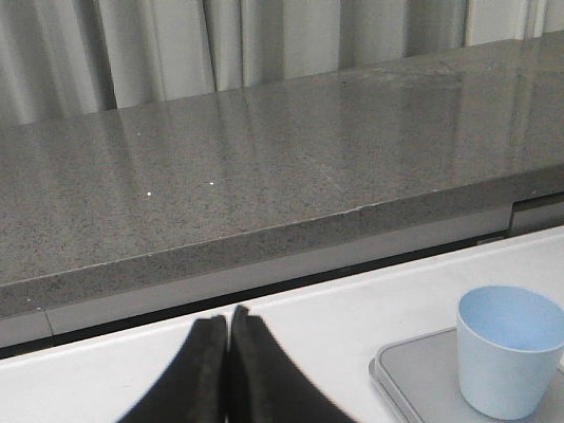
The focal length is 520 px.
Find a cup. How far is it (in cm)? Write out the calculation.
Position in the image: (511, 328)
Endpoints: (510, 287), (510, 419)
Span in the image = 419 - 287 = 132 px
Actual span: about 10.0 cm
Depth = focal length * actual span / span in the image = 520 * 10.0 / 132 = 39.4 cm
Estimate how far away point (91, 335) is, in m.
0.605
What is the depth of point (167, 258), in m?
0.572
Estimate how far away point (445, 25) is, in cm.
121.7
